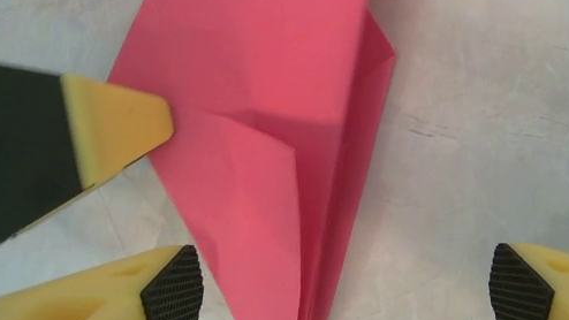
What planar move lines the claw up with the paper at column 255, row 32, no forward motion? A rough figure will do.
Left by 3 centimeters, up by 2 centimeters.
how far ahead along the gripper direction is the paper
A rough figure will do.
Approx. 11 centimeters.
